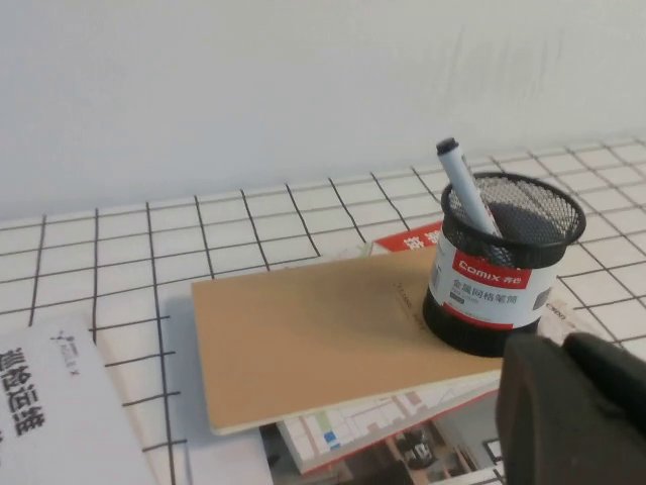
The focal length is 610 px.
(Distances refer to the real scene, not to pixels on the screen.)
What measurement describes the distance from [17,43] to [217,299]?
0.265 meters

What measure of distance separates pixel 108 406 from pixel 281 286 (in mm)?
154

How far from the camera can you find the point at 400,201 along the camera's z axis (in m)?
0.646

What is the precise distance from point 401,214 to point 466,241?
236 millimetres

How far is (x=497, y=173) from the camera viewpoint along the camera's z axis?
44.7cm

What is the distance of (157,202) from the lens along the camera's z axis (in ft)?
2.079

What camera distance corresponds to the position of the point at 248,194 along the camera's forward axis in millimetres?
653

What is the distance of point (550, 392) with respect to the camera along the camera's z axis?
0.089 metres

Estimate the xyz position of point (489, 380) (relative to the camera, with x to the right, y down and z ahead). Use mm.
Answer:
(119, 90, 425)

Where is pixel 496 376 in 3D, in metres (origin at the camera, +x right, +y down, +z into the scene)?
(0.124, 0.087, 0.426)

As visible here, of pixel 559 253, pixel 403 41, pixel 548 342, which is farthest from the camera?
pixel 403 41

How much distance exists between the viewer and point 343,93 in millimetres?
612

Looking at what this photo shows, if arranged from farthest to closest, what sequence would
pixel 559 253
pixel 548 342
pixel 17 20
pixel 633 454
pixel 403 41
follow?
pixel 403 41
pixel 17 20
pixel 559 253
pixel 548 342
pixel 633 454

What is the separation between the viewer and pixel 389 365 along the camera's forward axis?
16.64 inches

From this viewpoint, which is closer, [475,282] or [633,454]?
[633,454]

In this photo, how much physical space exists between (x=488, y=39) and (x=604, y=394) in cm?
58.8

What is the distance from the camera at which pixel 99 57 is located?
0.525m

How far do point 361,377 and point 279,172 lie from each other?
0.978 feet

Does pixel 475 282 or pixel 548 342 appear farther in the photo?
pixel 475 282

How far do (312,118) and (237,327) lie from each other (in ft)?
0.857

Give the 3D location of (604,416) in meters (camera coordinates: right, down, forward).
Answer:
(0.038, 0.022, 0.083)

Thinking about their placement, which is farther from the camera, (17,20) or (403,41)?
(403,41)

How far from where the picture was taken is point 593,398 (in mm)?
87
